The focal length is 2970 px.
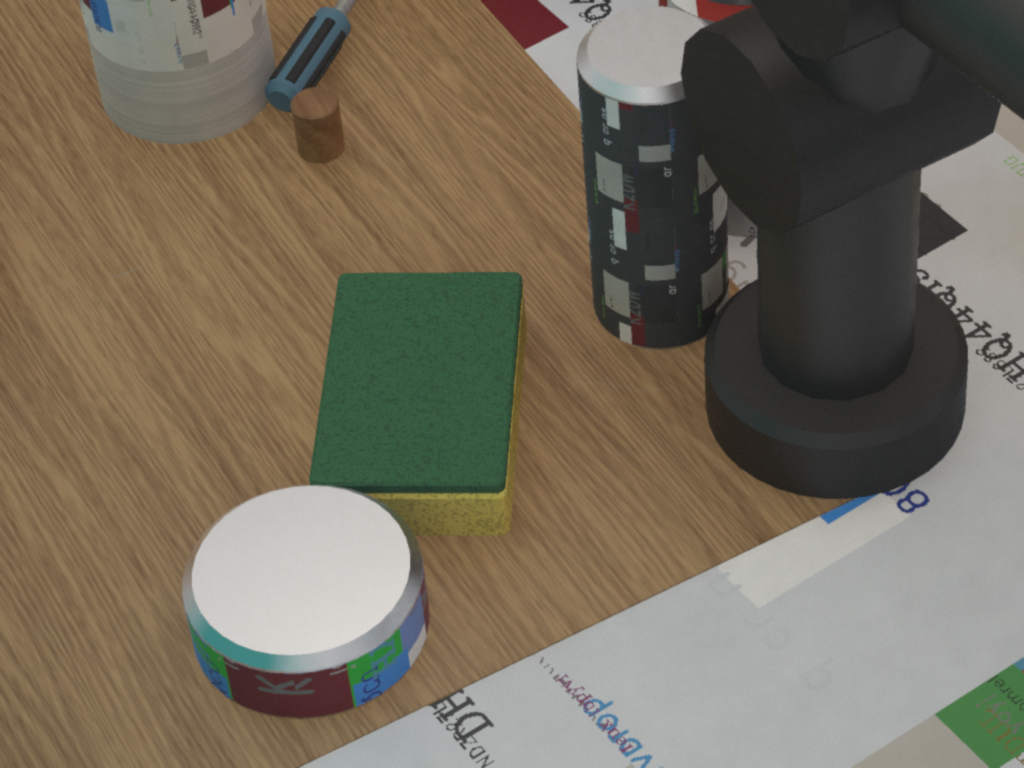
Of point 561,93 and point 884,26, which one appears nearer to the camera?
point 884,26

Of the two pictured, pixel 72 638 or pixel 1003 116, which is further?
pixel 1003 116

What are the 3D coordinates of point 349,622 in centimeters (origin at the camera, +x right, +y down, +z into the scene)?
(-5.6, 8.2, 102.3)

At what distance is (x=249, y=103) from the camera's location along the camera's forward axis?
4.115 ft

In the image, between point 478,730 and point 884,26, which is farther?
point 478,730

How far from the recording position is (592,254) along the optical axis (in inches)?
44.66

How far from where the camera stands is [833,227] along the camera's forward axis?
101.7cm

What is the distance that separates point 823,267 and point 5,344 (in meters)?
0.343

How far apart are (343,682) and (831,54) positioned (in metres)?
0.280

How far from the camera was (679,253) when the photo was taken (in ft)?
3.639

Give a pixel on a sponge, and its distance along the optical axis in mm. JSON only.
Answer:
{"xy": [425, 397], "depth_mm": 1100}

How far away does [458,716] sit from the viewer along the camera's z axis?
1037 mm

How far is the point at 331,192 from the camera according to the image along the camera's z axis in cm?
122.6

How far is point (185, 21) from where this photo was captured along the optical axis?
1.207 metres

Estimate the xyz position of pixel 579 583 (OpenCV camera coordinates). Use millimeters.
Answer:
(24, 72, 1073)

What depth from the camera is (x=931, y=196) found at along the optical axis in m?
1.201

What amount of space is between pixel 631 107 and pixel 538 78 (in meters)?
0.214

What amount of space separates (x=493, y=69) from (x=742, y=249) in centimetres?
15.4

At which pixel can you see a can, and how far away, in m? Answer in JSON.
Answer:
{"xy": [306, 601], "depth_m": 1.031}
